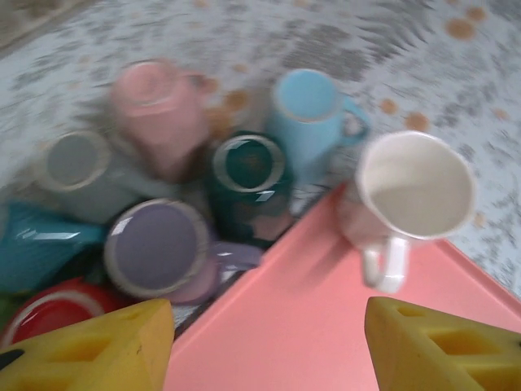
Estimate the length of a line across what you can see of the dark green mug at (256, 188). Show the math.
Actual span ≈ 6.4 cm
Opposite edges: (206, 188), (291, 188)
Span in the image = 291 - 206 = 85 px
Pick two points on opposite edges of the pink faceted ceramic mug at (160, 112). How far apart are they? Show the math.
Actual span ≈ 11.6 cm
Opposite edges: (157, 59), (164, 179)
Span in the image = √((164 - 157)² + (179 - 59)²) = 120 px
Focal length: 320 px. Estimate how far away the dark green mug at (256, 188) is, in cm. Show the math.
Distance from the camera = focal length · actual span / span in the image = 320 · 6.4 / 85 = 24.1 cm
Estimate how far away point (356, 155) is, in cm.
36.1
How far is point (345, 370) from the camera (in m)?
0.278
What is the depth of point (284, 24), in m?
0.437
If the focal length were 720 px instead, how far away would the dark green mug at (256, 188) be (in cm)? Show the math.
Distance from the camera = focal length · actual span / span in the image = 720 · 6.4 / 85 = 54.2 cm
